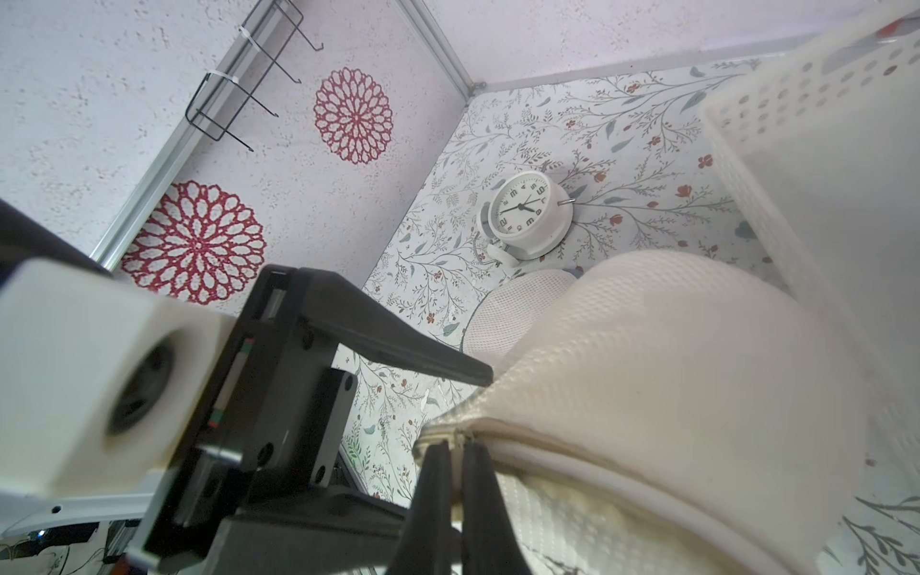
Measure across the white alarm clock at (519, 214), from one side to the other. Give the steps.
True size ~ 12.0 cm
Edge pixels: (497, 191), (552, 248)
Apparent size = sqrt((552 - 497)**2 + (248 - 191)**2) = 79 px
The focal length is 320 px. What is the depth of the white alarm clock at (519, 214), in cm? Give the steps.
Distance from the camera = focal length * true size / apparent size = 320 * 12.0 / 79 = 48.6 cm
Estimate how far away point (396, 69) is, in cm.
70.3
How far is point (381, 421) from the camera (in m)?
0.516
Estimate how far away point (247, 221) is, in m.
0.612
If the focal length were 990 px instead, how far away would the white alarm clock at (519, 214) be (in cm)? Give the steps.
Distance from the camera = focal length * true size / apparent size = 990 * 12.0 / 79 = 150.4 cm
